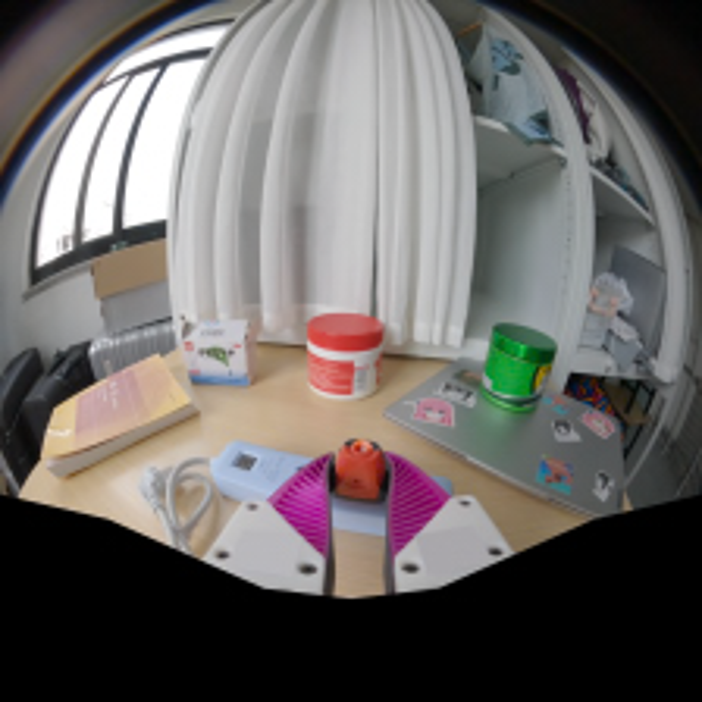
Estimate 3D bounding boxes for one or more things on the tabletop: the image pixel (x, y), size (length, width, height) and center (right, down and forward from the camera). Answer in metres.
white power cable: [158, 487], [0.090, 0.071, 0.033], [-0.126, 0.119, 0.161] m

